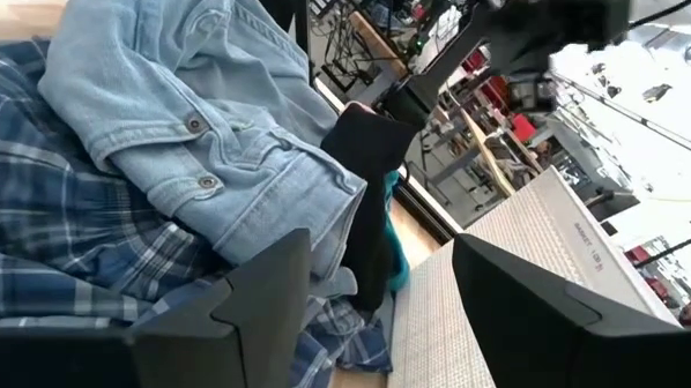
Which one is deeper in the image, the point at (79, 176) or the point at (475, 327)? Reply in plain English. That's the point at (79, 176).
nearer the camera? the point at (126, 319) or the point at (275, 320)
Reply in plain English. Should be the point at (275, 320).
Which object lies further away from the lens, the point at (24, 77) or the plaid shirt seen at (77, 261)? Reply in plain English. The point at (24, 77) is the more distant one.
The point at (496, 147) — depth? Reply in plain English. Depth: 286.5 centimeters.
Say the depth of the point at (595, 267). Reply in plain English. Somewhere near 24.9 centimeters.
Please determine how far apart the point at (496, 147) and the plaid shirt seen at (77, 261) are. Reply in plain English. ~301.1 centimeters
